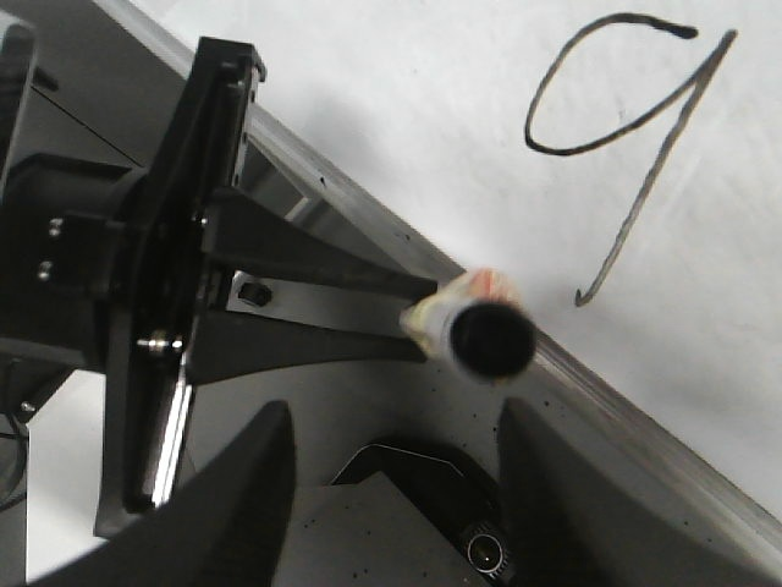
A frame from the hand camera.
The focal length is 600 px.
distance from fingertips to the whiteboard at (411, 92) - 0.176 m
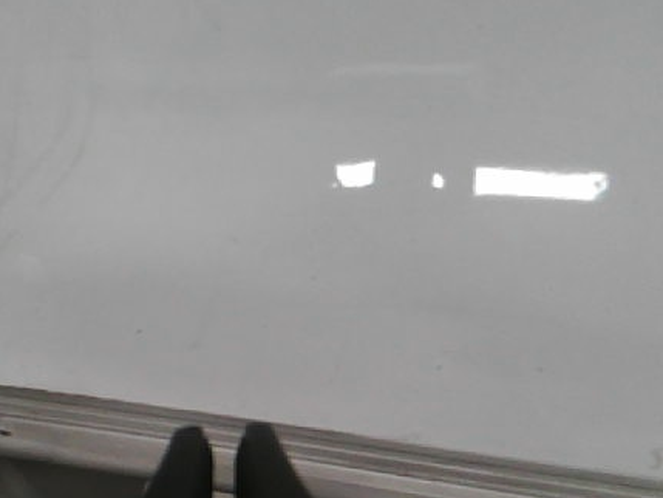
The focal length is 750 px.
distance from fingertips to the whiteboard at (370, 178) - 0.088 m
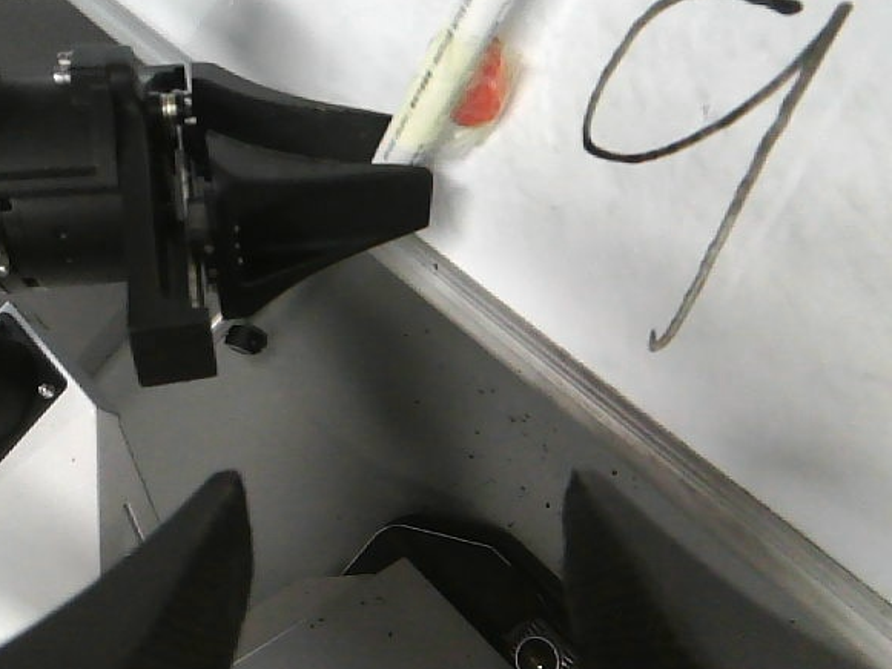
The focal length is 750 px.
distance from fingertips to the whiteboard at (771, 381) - 0.135 m
